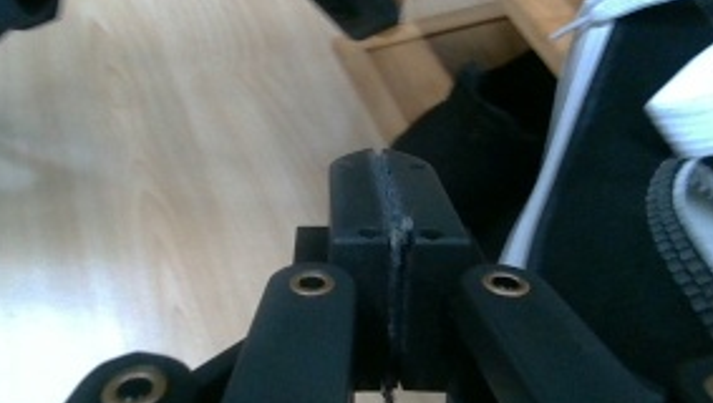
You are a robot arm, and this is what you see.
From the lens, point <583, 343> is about 6.4 centimetres away.
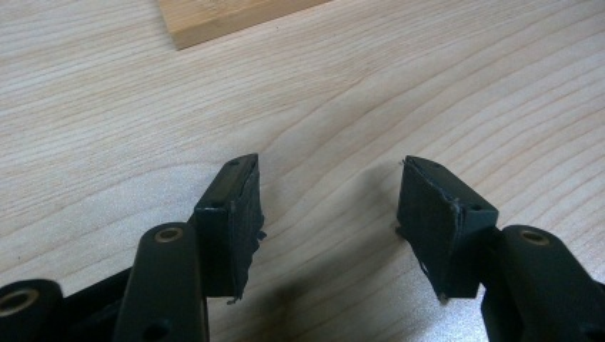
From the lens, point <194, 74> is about 13.1 centimetres away.
